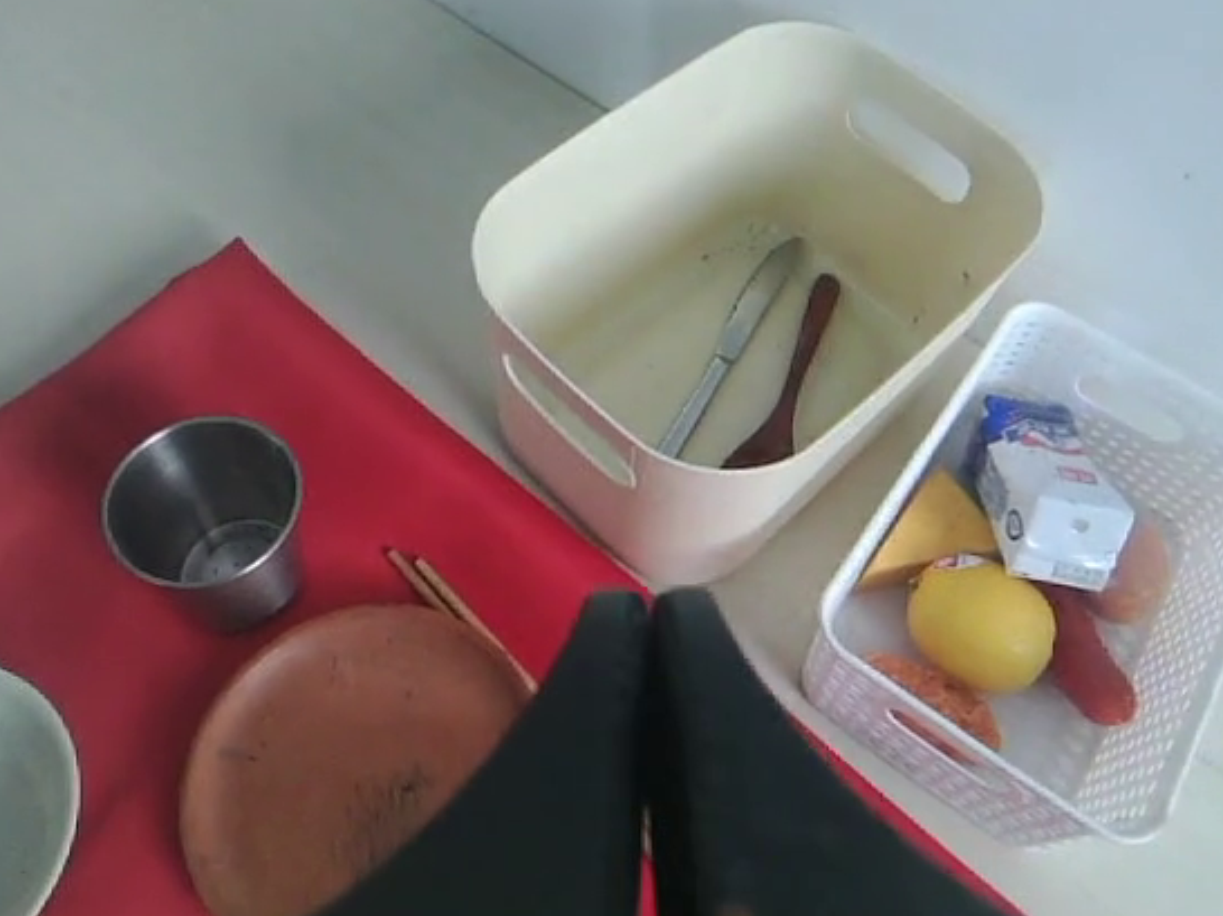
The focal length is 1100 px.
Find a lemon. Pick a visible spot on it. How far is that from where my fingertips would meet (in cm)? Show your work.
Where the fingertips would meet: pixel (656, 674), depth ≈ 12.0 cm
Lemon: pixel (984, 621), depth ≈ 49.0 cm
Forward = object depth − fingertip depth = 49.0 − 12.0 = 37.0 cm
Right of the fingertips ≈ 14.9 cm
Down from the fingertips ≈ 8.0 cm
Straight-line distance = √(forward² + right² + down²) = √(37.0² + 14.9² + 8.0²) = 40.7 cm
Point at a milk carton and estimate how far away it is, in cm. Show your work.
Pixel: (1058, 513)
Edges: (976, 478), (1132, 508)
Span in pixels = √((1132 − 976)² + (508 − 478)²) = 159 px
Real span ≈ 7.4 cm
Distance from the camera = focal length × real span ÷ span in pixels = 1100 × 7.4 ÷ 159 = 51.2 cm
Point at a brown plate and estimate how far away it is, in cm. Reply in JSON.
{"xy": [357, 722], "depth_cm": 48.5}
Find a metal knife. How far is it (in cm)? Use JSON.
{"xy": [769, 274], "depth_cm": 64.8}
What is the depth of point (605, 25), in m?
0.674
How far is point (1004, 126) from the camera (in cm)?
53.3
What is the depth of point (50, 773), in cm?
43.9
